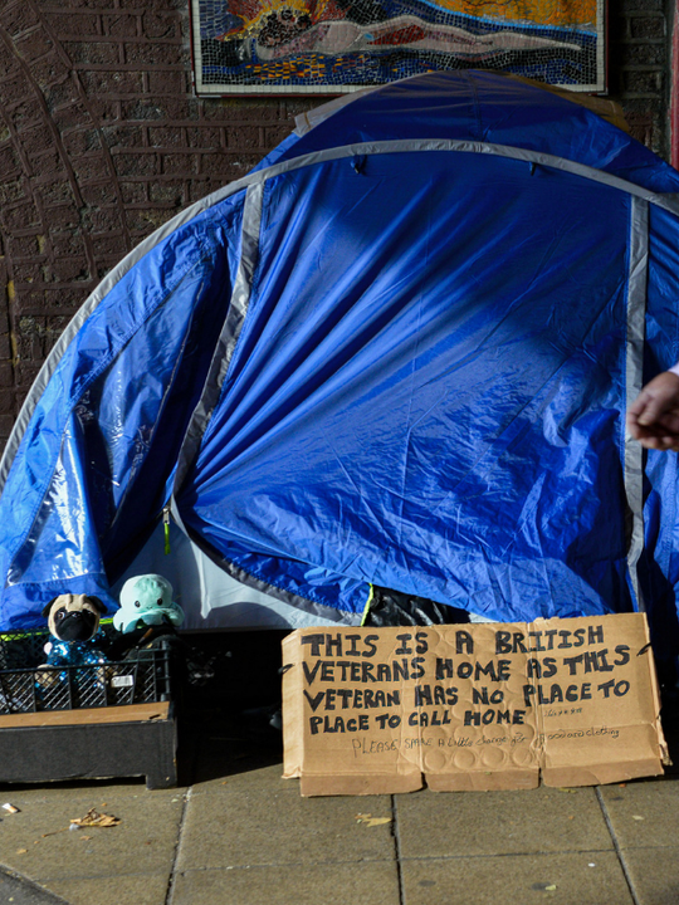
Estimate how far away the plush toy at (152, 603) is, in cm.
302.9
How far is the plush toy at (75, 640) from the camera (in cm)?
293.0
